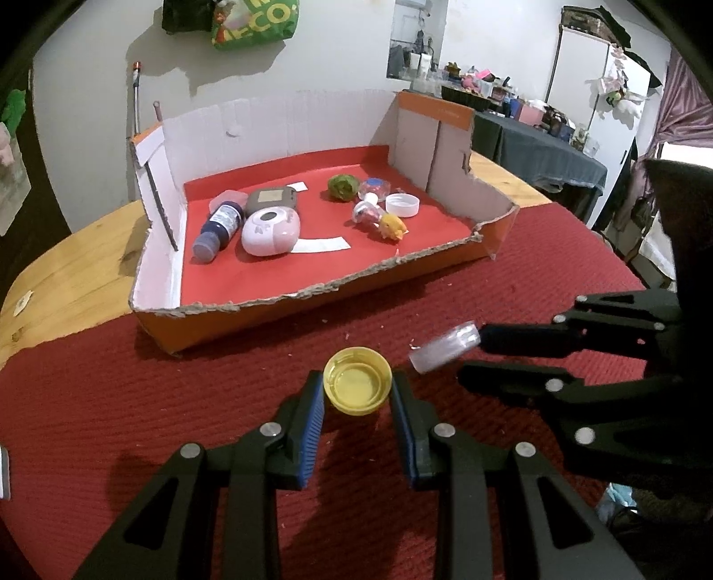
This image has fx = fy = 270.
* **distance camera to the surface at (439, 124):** 8.9 in
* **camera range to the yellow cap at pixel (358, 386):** 4.7 in
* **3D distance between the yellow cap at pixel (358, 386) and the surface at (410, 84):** 58.9 in
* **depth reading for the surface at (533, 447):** 2.5 in
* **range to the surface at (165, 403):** 4.9 in
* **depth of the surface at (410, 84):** 40.0 in
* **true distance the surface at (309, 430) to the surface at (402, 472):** 2.5 in
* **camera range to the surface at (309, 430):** 3.2 in
